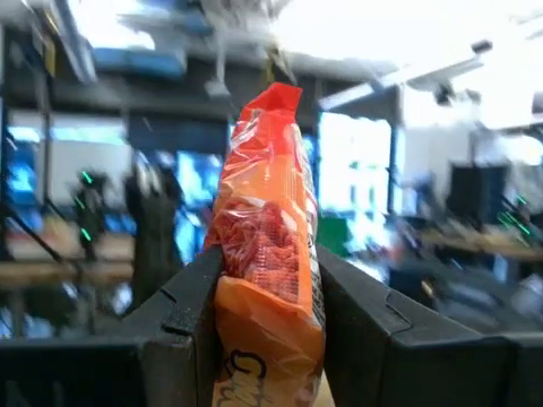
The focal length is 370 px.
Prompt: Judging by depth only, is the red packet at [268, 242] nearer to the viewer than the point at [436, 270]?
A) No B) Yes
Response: B) Yes

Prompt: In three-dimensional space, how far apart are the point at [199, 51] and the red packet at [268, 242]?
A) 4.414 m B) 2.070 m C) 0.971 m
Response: A) 4.414 m

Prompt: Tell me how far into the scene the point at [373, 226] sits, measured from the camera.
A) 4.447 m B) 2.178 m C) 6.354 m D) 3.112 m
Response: A) 4.447 m

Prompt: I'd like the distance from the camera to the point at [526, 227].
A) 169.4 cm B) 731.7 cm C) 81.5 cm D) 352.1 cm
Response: D) 352.1 cm

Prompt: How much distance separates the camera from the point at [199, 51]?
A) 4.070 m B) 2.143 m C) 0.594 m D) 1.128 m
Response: A) 4.070 m

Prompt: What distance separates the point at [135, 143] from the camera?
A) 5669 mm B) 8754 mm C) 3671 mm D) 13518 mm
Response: C) 3671 mm

